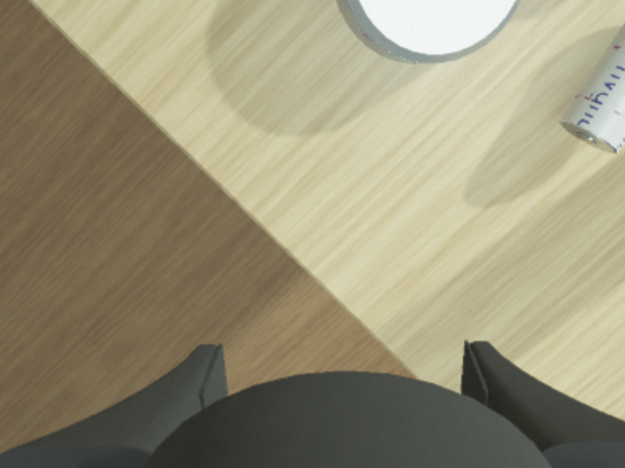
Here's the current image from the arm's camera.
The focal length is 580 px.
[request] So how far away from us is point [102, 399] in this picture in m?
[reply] 1.24 m
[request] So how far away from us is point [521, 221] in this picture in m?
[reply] 0.33 m
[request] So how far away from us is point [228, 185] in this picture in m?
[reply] 0.30 m
